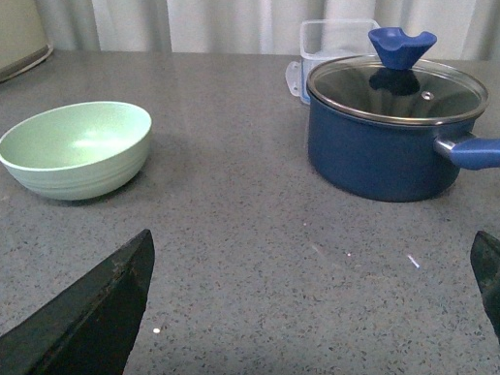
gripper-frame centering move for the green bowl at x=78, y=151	22.1 cm left, 13.6 cm down
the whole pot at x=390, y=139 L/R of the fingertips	right
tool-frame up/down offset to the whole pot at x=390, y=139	8.1 cm down
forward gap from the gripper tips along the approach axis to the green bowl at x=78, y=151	28.4 cm
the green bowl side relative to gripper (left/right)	left
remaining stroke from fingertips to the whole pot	21.1 cm
